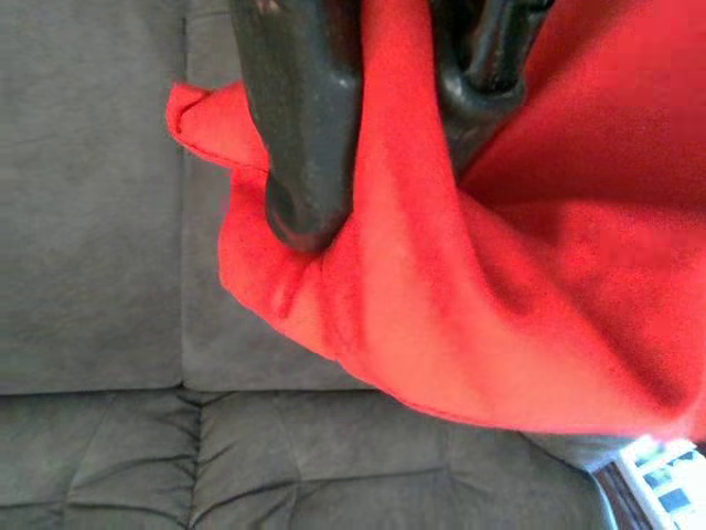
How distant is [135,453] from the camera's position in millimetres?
576

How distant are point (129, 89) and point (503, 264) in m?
0.353

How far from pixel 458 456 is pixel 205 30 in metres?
0.637

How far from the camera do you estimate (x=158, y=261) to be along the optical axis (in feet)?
1.426

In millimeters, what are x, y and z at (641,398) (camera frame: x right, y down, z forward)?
(46, 22, 71)

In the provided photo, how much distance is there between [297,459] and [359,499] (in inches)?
4.03

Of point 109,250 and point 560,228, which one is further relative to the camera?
point 109,250

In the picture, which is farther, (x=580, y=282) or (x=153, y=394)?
(x=153, y=394)

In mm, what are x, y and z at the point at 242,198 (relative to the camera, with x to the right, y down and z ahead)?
(-25, -14, 95)

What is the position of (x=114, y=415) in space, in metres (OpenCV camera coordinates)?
(-0.323, 0.203, 0.578)

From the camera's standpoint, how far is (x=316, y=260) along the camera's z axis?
0.278 feet

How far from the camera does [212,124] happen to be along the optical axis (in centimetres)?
8.9

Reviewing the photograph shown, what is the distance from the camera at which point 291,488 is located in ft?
1.988

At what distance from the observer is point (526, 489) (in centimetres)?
65.6

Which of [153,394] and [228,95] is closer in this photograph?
[228,95]

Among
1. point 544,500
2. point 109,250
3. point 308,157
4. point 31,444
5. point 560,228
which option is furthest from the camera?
point 544,500

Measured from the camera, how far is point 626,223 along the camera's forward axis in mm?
81

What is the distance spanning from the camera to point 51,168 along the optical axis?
1.128 feet

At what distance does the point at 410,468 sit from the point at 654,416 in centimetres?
63.5

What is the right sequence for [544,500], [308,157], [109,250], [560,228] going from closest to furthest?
[308,157]
[560,228]
[109,250]
[544,500]

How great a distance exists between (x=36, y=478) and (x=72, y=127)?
0.449m

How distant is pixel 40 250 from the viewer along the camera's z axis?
0.387 m

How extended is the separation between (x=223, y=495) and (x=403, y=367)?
0.633 m
